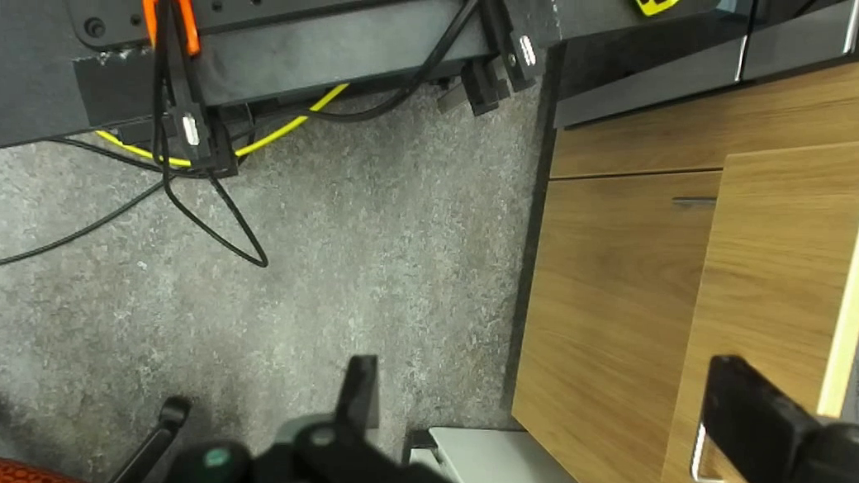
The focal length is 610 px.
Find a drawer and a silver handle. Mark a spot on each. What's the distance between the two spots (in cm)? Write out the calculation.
Drawer: at (802, 199), depth ≈ 45.4 cm
Silver handle: at (703, 480), depth ≈ 50.3 cm
Difference across the image ≈ 23.1 cm
Depth difference = 50.3 - 45.4 = 4.9 cm
Distance = √(difference across the image² + depth difference²) = √(23.1² + 4.9²) = 23.6 cm
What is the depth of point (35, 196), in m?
1.074
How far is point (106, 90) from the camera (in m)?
0.417
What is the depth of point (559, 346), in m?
0.962
